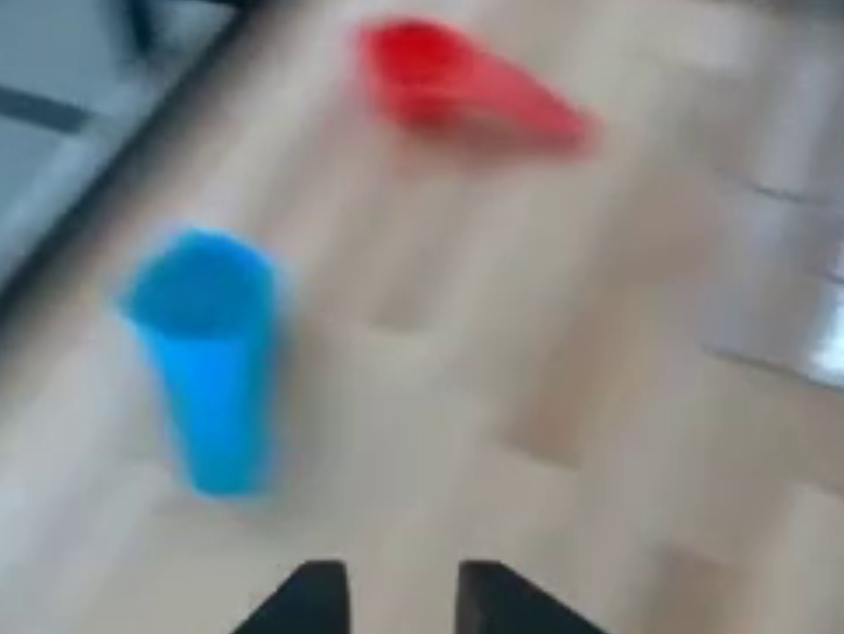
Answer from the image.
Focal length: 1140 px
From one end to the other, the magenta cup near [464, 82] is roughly 133 millimeters.
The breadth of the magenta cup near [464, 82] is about 52 millimeters.
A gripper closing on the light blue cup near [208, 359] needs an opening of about 56 millimeters.
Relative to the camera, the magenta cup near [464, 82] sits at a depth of 606 millimeters.
